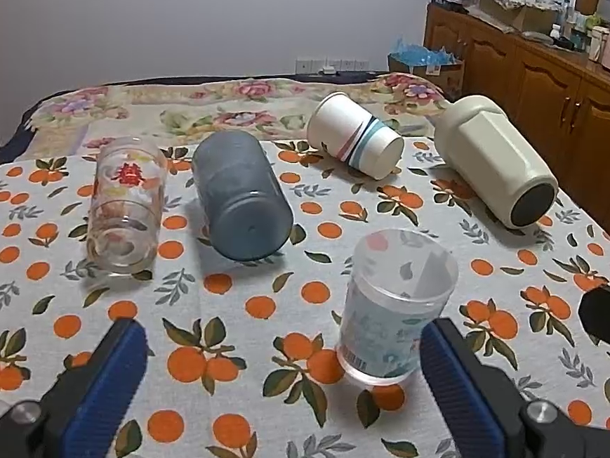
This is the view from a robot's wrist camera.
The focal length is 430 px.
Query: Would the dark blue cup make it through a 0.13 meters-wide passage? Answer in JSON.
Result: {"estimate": true}
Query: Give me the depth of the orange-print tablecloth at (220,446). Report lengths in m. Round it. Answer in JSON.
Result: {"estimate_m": 0.21}
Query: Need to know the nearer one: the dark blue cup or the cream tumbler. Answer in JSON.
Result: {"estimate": "dark blue cup"}
